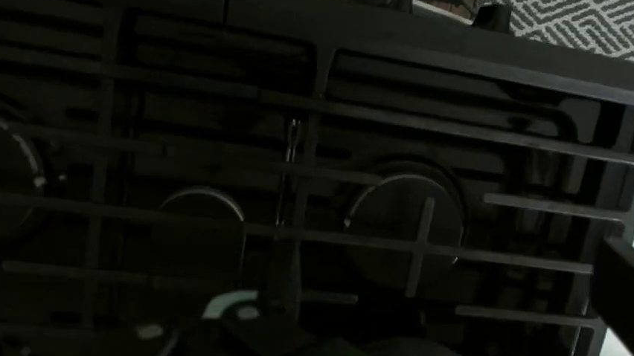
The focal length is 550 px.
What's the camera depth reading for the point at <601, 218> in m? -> Depth: 0.47 meters.
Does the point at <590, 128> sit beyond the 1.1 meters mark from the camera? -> no
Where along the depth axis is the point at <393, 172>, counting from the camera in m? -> 0.48 meters.
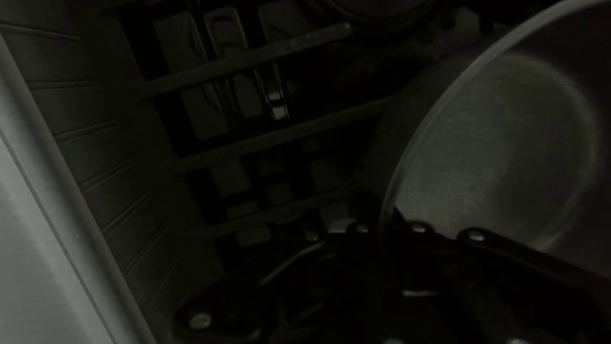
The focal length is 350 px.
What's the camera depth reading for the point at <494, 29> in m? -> Depth: 0.26 meters.
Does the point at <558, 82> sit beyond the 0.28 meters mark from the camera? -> no
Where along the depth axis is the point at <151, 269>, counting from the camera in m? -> 0.36 meters.
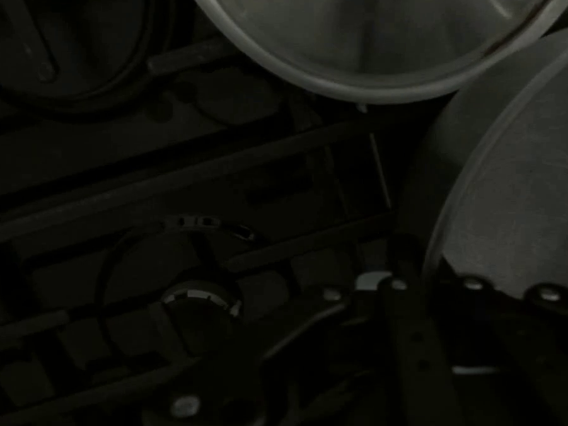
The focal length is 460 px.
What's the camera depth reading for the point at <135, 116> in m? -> Depth: 0.27 meters.
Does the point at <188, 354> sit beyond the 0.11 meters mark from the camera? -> yes
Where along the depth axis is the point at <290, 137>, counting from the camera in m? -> 0.22 meters.
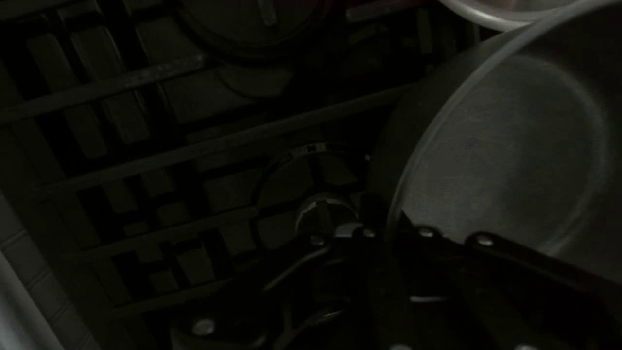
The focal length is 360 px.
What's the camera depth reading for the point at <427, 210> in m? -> Depth: 0.21 meters.
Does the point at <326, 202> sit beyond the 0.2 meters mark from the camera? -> yes
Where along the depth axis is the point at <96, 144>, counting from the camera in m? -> 0.26 meters.
